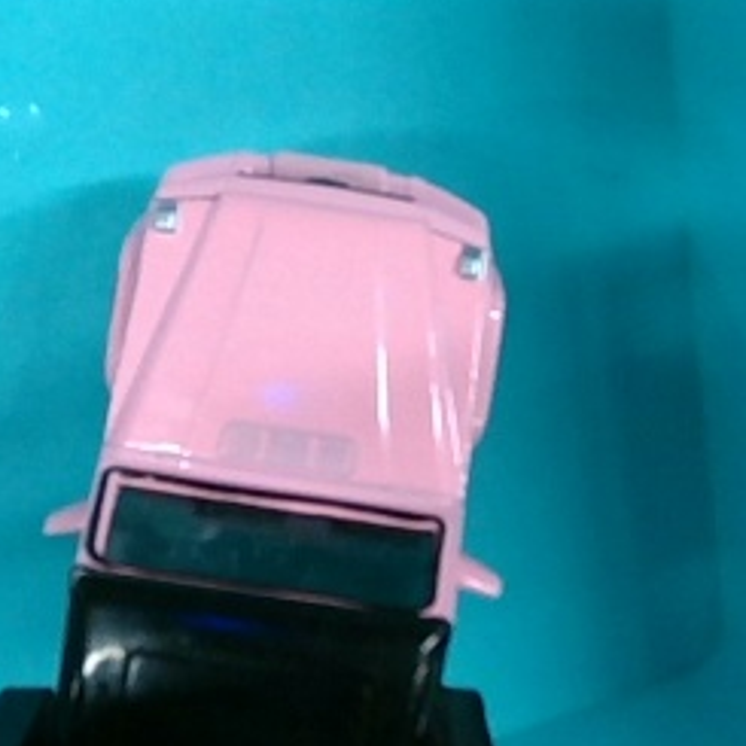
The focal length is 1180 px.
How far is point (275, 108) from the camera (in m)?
0.187
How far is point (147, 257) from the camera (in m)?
0.144
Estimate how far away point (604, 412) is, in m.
0.222
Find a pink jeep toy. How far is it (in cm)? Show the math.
Location: (309, 302)
Endpoints: (267, 595), (328, 164)
Apparent size = √((328 - 267)² + (595 - 164)²) = 435 px
Physical size ≈ 5.6 cm
Distance from the camera = focal length · physical size / apparent size = 1180 · 5.6 / 435 = 15.2 cm
